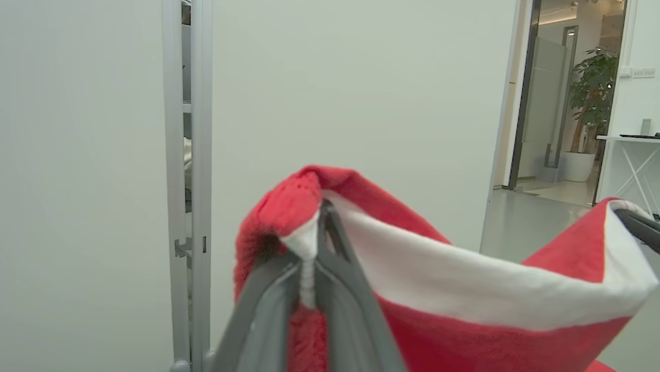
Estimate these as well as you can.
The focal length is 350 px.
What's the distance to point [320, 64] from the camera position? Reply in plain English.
It's about 775 millimeters away.
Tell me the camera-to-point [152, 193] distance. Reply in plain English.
Around 606 millimeters.
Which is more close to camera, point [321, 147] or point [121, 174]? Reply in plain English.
Pretty sure it's point [121, 174].
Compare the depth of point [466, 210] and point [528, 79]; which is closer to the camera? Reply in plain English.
Point [466, 210], by the look of it.
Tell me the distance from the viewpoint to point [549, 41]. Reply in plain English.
3984 millimeters from the camera.
